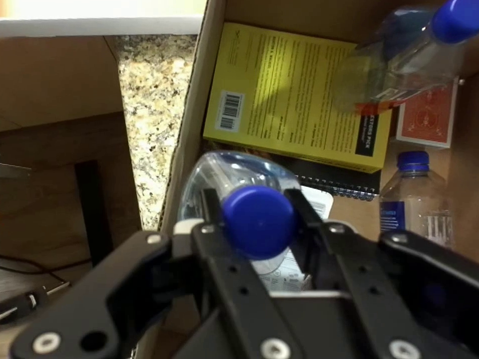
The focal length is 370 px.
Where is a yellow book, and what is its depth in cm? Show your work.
Position in the image: (289, 94)
Endpoints: (291, 157), (314, 37)
Span in pixels = sqrt((314 - 291)**2 + (157 - 37)**2) = 122 px
Real span ~ 14.4 cm
Depth = focal length * real span / span in pixels = 370 * 14.4 / 122 = 43.7 cm
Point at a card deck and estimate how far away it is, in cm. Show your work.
Position in the image: (427, 114)
Endpoints: (399, 109), (453, 115)
Span in pixels = sqrt((453 - 399)**2 + (115 - 109)**2) = 54 px
Real span ~ 6.5 cm
Depth = focal length * real span / span in pixels = 370 * 6.5 / 54 = 44.5 cm
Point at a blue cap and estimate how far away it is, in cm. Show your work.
Position in the image: (259, 227)
Endpoints: (253, 185), (267, 258)
Span in pixels = sqrt((267 - 253)**2 + (258 - 185)**2) = 74 px
Real span ~ 3.1 cm
Depth = focal length * real span / span in pixels = 370 * 3.1 / 74 = 15.5 cm
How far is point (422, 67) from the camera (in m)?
0.287
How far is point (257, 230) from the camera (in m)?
0.149
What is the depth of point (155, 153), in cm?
46.8
